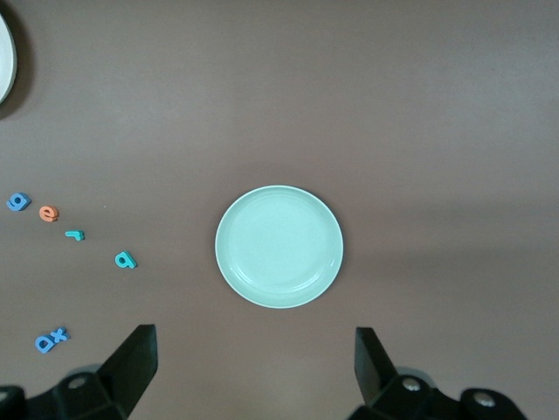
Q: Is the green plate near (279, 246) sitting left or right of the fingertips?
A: right
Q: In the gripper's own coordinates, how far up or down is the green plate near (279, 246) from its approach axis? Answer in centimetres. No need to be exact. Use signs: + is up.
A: -4
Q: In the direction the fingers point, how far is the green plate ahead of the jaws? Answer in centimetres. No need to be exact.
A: 38
